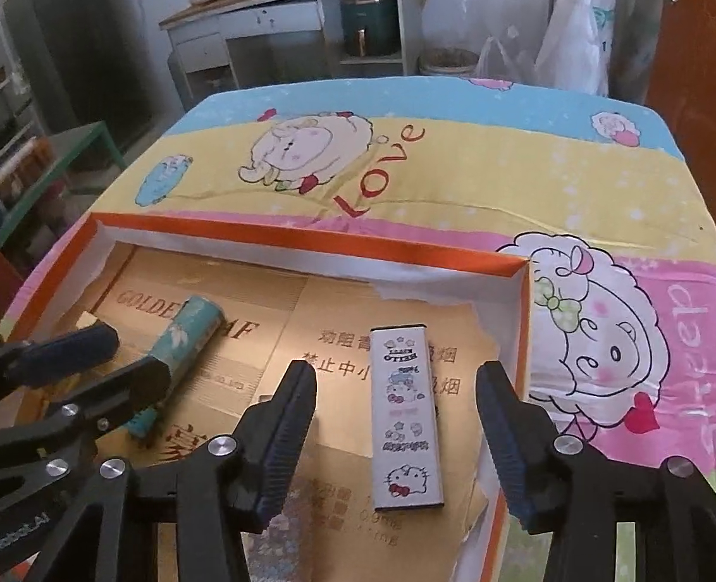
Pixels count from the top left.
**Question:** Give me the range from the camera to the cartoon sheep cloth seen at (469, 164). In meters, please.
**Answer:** It's roughly 0.255 m from the lens.

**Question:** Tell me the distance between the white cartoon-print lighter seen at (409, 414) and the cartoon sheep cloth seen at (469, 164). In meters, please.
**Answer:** Roughly 0.185 m in a straight line.

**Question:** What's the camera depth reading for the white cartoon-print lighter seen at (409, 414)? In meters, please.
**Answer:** Approximately 0.143 m.

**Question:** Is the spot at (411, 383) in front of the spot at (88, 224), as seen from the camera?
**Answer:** Yes

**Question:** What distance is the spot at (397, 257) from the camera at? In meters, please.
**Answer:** I'd say 0.179 m.

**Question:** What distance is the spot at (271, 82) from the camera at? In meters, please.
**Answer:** That's 1.795 m.

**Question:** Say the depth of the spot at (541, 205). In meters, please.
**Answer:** About 0.221 m from the camera.

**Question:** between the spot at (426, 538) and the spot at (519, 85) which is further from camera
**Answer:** I think the spot at (519, 85).

